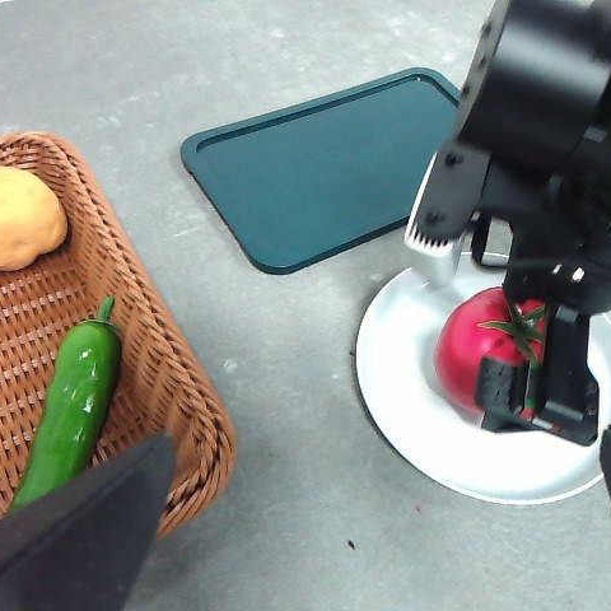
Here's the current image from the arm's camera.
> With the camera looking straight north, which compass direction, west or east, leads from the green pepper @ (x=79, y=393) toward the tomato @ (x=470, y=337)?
east
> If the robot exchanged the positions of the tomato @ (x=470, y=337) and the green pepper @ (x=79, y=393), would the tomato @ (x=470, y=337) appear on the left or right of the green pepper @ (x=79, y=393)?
left
